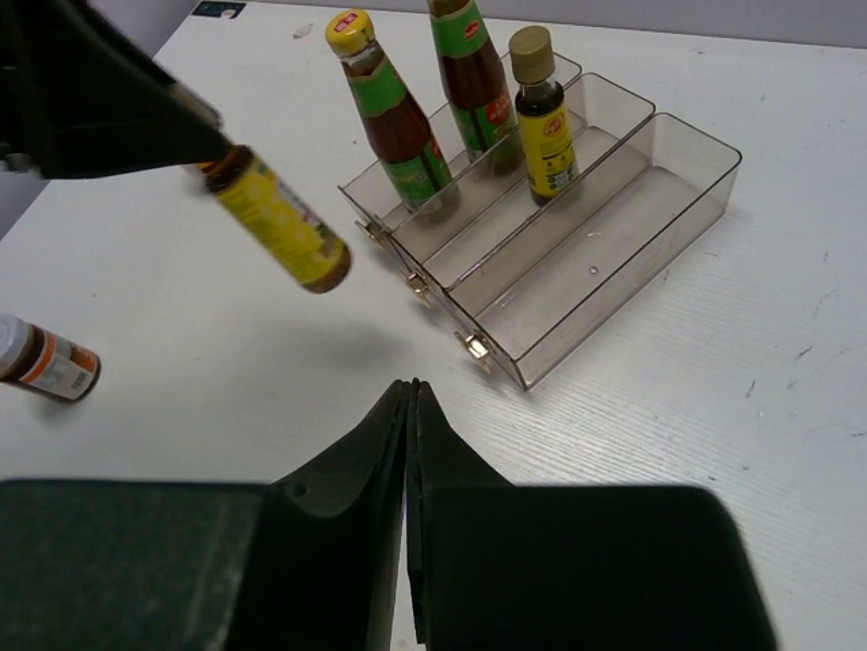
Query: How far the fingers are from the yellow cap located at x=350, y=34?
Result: about 30.1 cm
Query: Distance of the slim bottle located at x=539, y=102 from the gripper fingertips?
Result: about 30.7 cm
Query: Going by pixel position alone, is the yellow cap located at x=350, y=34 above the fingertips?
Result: yes
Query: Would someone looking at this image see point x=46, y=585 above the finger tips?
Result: no
